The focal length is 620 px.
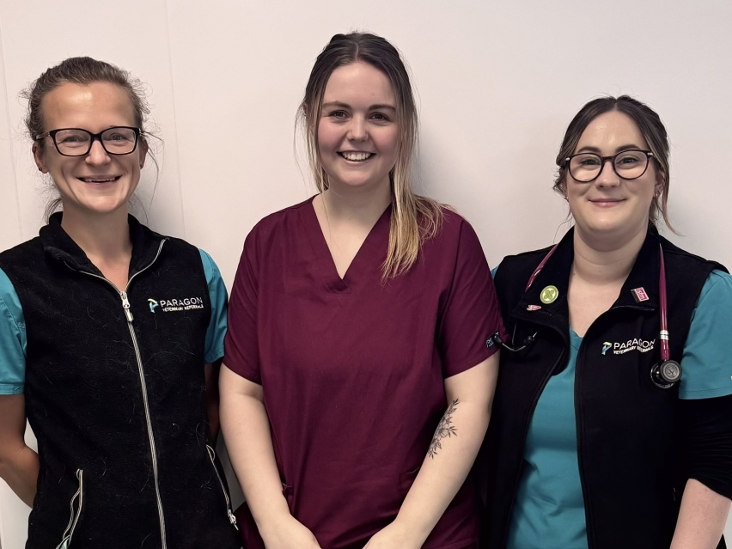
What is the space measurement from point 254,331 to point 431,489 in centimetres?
48

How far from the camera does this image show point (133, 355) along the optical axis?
120 centimetres

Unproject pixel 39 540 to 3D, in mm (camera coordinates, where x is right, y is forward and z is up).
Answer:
(-633, 1178, -516)

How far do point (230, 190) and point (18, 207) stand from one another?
0.55 meters

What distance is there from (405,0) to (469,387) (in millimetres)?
929

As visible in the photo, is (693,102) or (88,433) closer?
(88,433)

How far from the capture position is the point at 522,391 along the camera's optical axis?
1255mm

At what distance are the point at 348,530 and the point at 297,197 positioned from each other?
0.81 metres

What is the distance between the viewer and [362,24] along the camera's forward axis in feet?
4.95

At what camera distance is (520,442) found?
125cm

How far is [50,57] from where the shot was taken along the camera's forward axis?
1.51 meters

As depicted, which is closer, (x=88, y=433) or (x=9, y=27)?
(x=88, y=433)

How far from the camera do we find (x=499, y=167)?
1.57 metres

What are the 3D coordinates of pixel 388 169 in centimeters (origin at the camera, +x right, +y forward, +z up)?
(5, 128, 22)

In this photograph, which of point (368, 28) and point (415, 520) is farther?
point (368, 28)

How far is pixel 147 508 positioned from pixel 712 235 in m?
1.45

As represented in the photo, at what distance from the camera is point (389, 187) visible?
135cm

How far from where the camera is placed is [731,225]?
5.15ft

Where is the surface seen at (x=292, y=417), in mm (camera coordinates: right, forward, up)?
(-151, 1265, -292)

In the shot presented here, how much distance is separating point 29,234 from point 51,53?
18.0 inches

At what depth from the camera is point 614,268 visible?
1265mm
